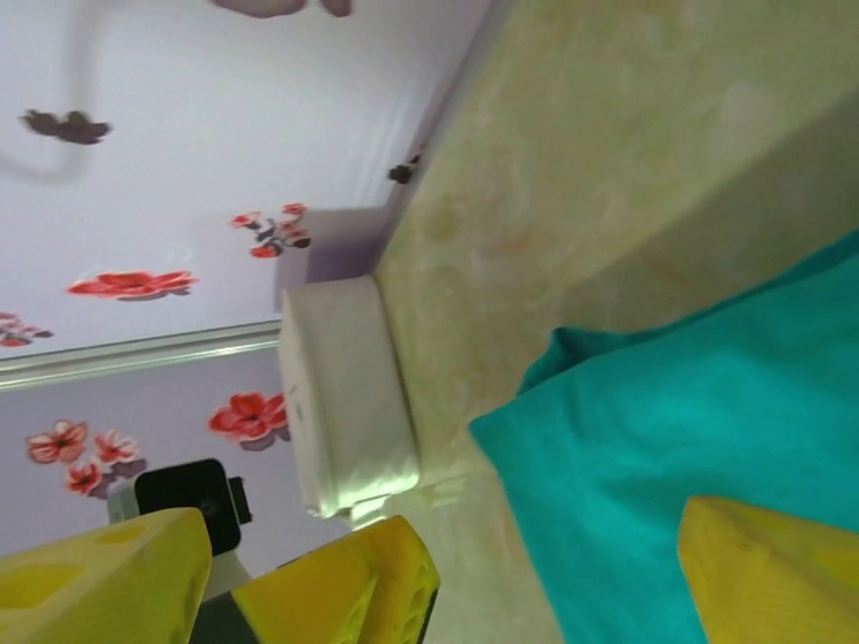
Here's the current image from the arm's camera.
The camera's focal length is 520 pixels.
From the wrist camera view, how far is the teal t-shirt located at (x=698, y=416) from the fingertips?
1) 7.4 cm 2) 27.9 cm 3) 14.3 cm
Answer: 1) 7.4 cm
